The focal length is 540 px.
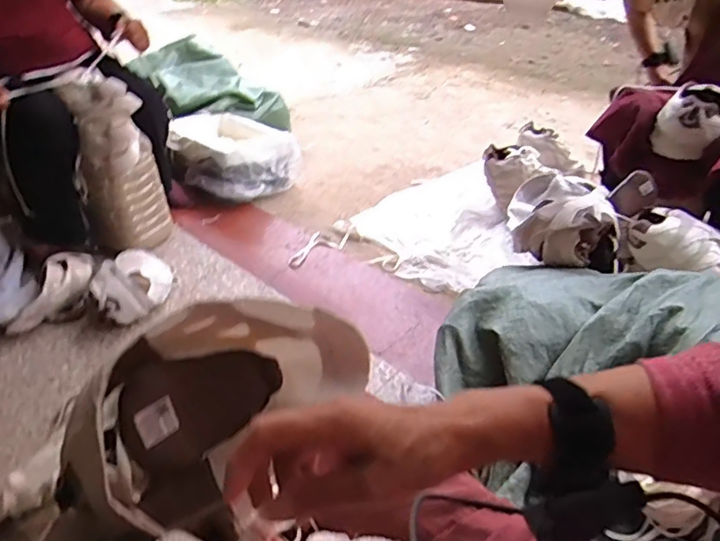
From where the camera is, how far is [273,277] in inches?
54.83

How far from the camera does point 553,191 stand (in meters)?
1.24

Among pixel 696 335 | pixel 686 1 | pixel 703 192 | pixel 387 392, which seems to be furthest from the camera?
pixel 686 1

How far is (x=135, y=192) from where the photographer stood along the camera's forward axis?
1.39 meters

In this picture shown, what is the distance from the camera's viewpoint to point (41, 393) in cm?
110.2

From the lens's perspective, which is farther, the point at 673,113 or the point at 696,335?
the point at 673,113

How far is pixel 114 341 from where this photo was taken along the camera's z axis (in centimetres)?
120.8

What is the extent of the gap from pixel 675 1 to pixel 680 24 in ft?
0.25

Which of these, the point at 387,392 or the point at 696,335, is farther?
the point at 387,392

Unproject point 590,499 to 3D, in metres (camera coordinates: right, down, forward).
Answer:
(0.139, 0.138, 0.325)

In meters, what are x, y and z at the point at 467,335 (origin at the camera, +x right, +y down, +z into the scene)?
(0.192, 0.115, 0.962)

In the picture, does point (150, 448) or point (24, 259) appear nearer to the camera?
point (150, 448)

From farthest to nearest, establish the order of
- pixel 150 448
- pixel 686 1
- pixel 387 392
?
pixel 686 1, pixel 387 392, pixel 150 448

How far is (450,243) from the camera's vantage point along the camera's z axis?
60.04 inches

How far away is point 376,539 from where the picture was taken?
0.42 metres

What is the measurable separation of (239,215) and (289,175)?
0.26 meters

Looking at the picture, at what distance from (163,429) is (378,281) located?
1.00 meters

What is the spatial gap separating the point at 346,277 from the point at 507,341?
53.9 cm

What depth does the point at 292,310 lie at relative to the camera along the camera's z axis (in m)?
0.38

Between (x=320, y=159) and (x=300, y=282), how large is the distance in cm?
83.3

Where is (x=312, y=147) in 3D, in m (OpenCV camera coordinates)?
(-0.187, -0.478, 2.104)

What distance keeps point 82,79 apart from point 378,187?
96.1 centimetres

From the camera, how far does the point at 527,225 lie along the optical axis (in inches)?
43.59
